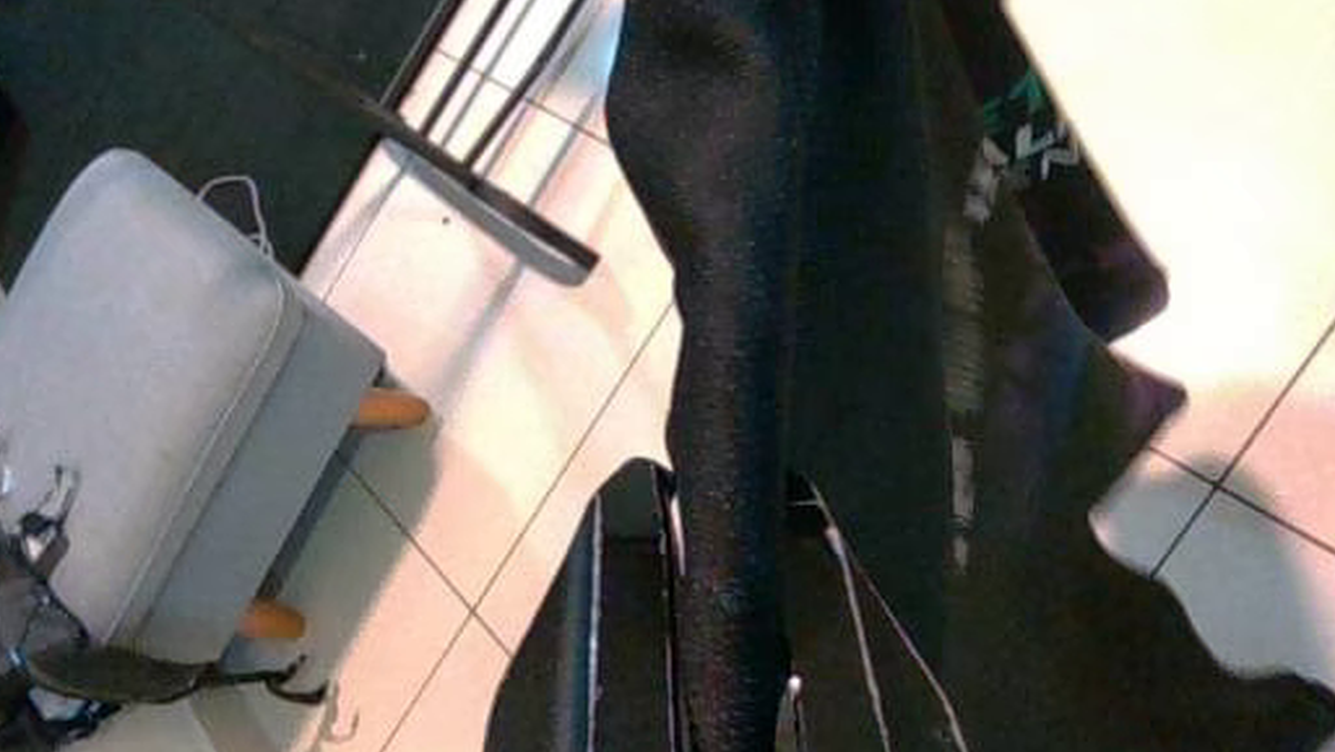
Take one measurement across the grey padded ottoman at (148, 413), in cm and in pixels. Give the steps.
Actual size ~ 40.5 cm
Edge pixels: (54, 583), (245, 239)
Apparent size = sqrt((245 - 54)**2 + (583 - 239)**2) = 393 px
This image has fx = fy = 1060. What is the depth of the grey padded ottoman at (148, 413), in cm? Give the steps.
Depth = focal length * actual size / apparent size = 1060 * 40.5 / 393 = 109.2 cm
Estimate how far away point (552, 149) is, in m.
1.415
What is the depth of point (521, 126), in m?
1.464
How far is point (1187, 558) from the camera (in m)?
0.856
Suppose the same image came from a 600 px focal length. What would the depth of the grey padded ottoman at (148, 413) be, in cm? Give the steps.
Depth = focal length * actual size / apparent size = 600 * 40.5 / 393 = 61.8 cm
